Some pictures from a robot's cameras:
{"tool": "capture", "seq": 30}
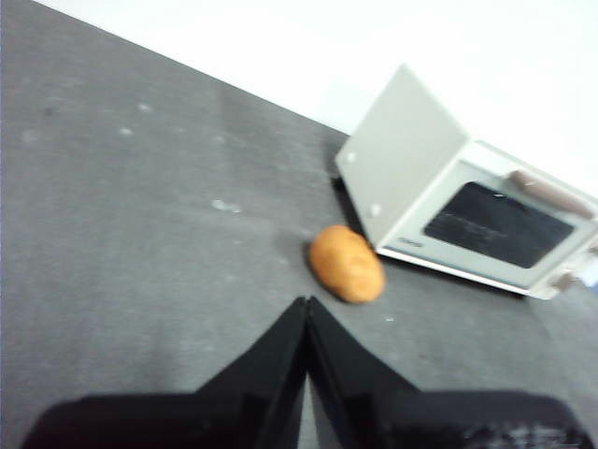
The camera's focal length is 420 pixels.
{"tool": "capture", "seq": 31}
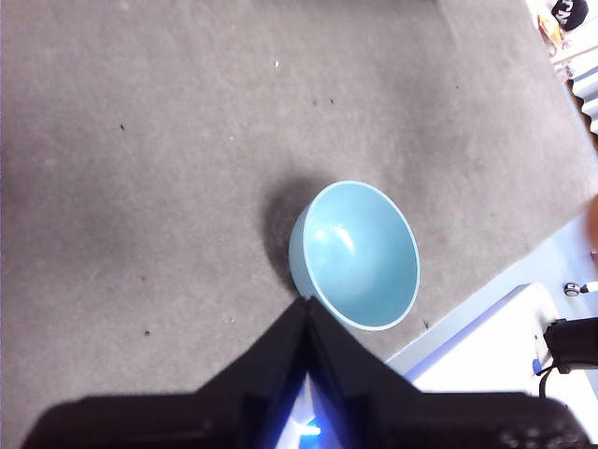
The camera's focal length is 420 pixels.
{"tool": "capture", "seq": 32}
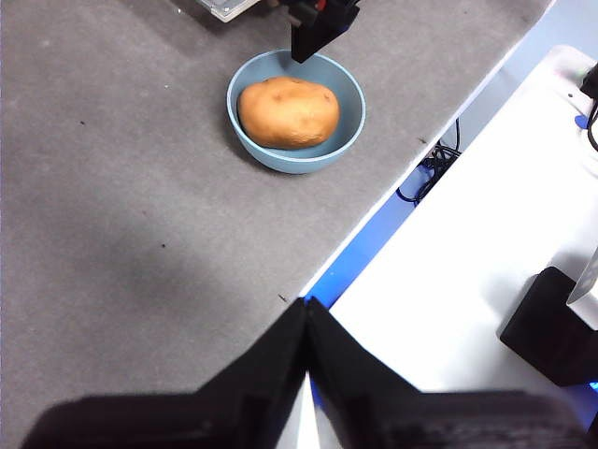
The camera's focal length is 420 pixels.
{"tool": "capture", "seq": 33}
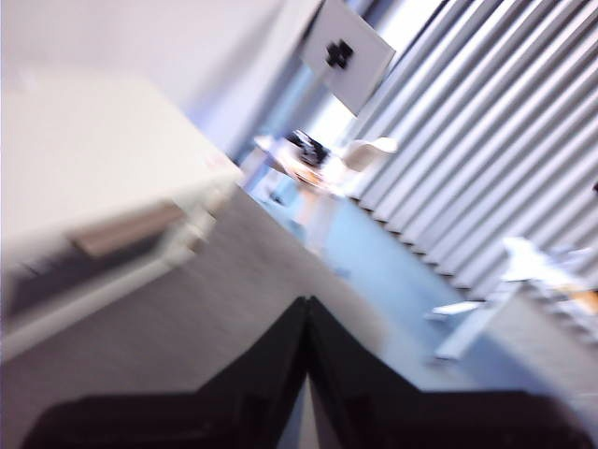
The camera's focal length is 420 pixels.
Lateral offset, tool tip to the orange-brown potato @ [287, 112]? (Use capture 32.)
1.7 cm to the left
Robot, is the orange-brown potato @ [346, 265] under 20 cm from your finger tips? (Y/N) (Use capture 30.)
N
